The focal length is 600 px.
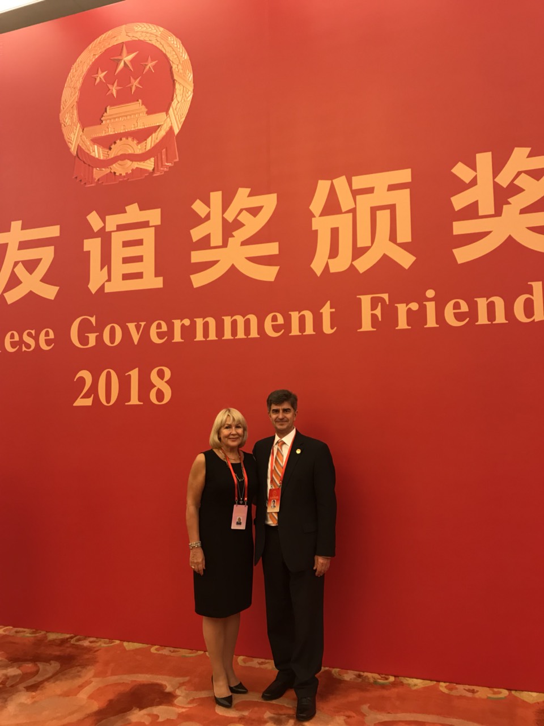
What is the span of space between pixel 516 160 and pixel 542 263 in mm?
554

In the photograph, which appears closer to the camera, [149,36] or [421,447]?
[421,447]

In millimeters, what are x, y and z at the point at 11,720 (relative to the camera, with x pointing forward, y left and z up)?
(2633, 1145, -1571)

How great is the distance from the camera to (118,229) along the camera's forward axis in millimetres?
3764

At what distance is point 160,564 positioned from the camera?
349cm

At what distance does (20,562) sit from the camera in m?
3.79

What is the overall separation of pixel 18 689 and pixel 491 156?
3.56 m

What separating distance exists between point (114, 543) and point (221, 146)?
246cm

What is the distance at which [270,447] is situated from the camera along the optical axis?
9.73ft

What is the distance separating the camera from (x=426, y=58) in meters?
3.22

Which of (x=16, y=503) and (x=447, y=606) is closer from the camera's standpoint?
(x=447, y=606)

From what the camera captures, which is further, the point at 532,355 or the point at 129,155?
the point at 129,155

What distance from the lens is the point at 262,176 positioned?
3.49 metres

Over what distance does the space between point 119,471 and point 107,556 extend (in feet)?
1.69

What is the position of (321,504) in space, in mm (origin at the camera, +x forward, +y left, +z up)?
(2807, -230, -663)

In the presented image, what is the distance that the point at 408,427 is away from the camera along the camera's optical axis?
3.12m

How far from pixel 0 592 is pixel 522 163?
3967 millimetres

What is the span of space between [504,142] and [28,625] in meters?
3.93

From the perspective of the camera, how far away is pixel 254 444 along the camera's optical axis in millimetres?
3133

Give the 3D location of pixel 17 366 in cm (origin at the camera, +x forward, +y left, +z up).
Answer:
(391, 166, -2)

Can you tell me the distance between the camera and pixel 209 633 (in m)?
2.78
